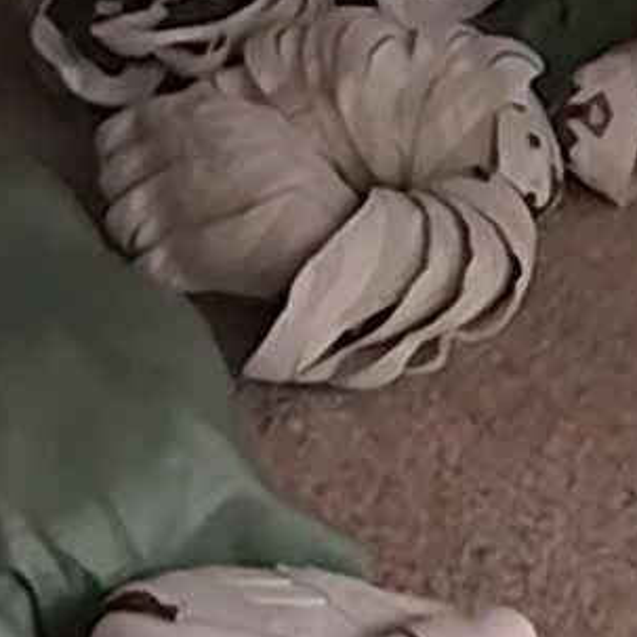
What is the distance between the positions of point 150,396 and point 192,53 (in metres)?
0.650

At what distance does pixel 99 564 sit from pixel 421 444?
0.432 metres

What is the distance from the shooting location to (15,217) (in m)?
1.037

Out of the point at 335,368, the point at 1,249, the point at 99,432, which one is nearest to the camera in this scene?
the point at 99,432

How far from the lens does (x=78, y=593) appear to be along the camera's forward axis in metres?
0.802

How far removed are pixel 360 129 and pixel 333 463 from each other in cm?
32.1

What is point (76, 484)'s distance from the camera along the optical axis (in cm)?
80.4

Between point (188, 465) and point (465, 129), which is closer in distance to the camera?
point (188, 465)

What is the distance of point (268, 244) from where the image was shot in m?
1.239

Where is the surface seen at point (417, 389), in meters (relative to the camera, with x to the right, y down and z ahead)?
(0.081, 0.058, 1.225)

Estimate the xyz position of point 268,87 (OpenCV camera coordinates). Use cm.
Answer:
(-4.8, -21.7, 140.4)

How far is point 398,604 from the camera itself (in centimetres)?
82.5

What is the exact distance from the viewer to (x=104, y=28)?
1.425 m

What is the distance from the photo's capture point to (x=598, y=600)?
1.073 metres

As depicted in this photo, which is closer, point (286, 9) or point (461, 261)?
point (461, 261)

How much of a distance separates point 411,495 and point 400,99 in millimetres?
378

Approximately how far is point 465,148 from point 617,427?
27.9 centimetres

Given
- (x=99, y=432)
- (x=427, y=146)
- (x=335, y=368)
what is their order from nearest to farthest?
(x=99, y=432) < (x=335, y=368) < (x=427, y=146)

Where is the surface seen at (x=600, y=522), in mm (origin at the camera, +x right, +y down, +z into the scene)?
(212, 154, 1130)

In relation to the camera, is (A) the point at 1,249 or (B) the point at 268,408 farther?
(B) the point at 268,408

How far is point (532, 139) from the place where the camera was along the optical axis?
1.327 metres

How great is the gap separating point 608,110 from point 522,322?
0.220 meters

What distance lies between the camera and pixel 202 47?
4.634 ft
